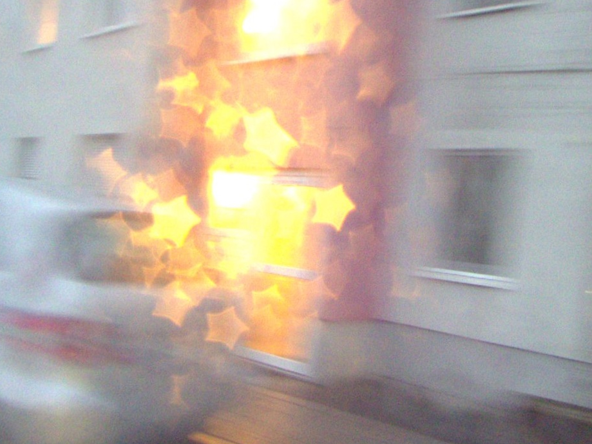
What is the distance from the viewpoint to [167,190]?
8.04 m

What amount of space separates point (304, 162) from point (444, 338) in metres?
2.41

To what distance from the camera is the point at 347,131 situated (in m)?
6.67

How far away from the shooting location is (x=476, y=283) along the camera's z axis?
6412mm

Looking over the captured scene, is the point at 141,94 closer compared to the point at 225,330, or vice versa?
the point at 225,330

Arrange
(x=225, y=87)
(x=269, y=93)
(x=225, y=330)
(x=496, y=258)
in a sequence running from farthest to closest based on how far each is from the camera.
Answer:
(x=225, y=87)
(x=269, y=93)
(x=496, y=258)
(x=225, y=330)

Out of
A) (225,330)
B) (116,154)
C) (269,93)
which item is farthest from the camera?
(116,154)

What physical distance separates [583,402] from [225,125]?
5.07 meters

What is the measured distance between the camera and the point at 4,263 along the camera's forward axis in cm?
311

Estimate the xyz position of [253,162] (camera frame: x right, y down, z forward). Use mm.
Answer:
(-499, -680, 7656)

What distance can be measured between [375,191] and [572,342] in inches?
98.5

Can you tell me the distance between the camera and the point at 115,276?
10.5 ft

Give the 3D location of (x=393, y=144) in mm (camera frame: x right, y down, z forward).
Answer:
(1093, -825, 7087)

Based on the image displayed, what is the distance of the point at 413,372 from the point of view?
6877mm

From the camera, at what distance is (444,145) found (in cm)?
685

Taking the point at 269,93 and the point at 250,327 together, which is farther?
the point at 269,93

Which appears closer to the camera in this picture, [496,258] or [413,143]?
[496,258]

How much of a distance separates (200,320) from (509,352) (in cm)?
378

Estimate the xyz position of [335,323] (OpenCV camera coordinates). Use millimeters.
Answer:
(417, 1033, 6634)

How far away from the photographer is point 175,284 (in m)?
3.39

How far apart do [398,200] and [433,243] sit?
2.13ft

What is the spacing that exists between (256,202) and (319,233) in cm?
118

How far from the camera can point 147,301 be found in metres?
3.26
